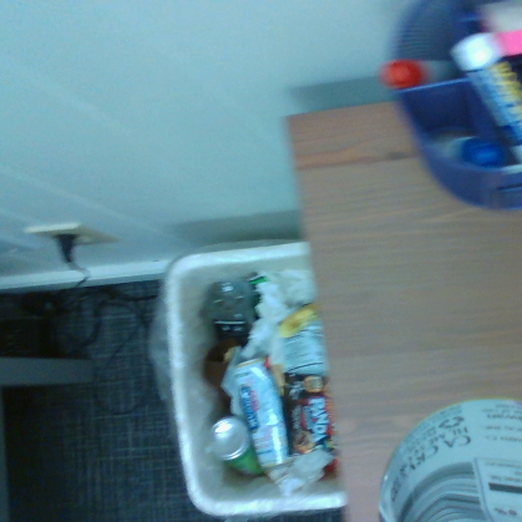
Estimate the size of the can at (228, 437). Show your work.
True size ≈ 8.1 cm
Opposite edges: (222, 419), (241, 471)
Size in the image = √((241 − 222)² + (471 − 419)²) = 55 px
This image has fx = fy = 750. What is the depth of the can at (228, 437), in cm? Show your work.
Distance = focal length × true size ÷ size in the image = 750 × 8.1 ÷ 55 = 110.5 cm
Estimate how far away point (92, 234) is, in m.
1.15
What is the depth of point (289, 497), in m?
1.04
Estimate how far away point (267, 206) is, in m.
1.06
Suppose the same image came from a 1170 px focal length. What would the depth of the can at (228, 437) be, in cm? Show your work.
Distance = focal length × true size ÷ size in the image = 1170 × 8.1 ÷ 55 = 172.3 cm
